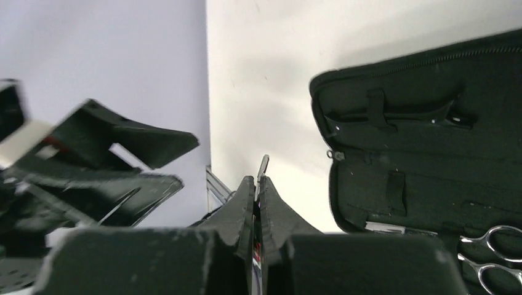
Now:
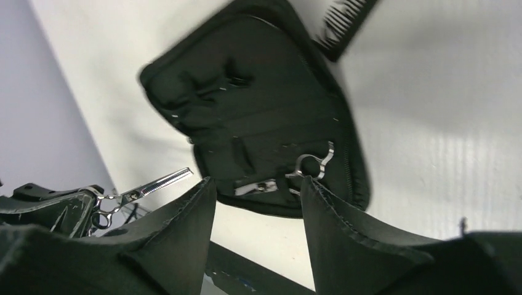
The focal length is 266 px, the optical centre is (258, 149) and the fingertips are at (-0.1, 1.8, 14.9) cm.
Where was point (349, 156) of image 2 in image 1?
out of view
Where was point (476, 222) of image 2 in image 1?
out of view
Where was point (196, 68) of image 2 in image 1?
[397, 89]
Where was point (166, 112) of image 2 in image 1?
[329, 121]
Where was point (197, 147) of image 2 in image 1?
[337, 163]
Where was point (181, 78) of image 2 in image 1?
[371, 95]
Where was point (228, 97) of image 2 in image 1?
[416, 129]
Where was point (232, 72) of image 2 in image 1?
[455, 106]
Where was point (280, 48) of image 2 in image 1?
out of view
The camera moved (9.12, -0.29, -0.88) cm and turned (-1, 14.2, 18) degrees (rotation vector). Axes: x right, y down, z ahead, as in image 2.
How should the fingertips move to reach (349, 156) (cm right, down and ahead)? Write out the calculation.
Match in image 1: out of view, so can't triangulate
Depth by eye ≈ 20.5 cm
Right of the camera = (x − centre x) × depth ÷ focal length = (349 − 258) × 20.5 ÷ 266 = 7.0 cm
Down from the camera = (y − centre y) × depth ÷ focal length = (156 − 149) × 20.5 ÷ 266 = 0.5 cm
From the fingertips = (right, down, depth) − fingertips = (7.0, 0.5, 20.5) − (-0.1, 1.8, 14.9) = (7.1, -1.3, 5.6) cm
Is that point where the fingertips would close? no
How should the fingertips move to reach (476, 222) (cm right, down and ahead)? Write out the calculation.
Match in image 1: out of view, so can't triangulate
Depth by eye ≈ 17.0 cm
Right of the camera ≈ 14.2 cm
Down from the camera ≈ 4.8 cm
From the fingertips = (right, down, depth) − fingertips = (14.2, 4.8, 17.0) − (-0.1, 1.8, 14.9) = (14.3, 3.0, 2.1) cm
Is that point where the fingertips would close? no
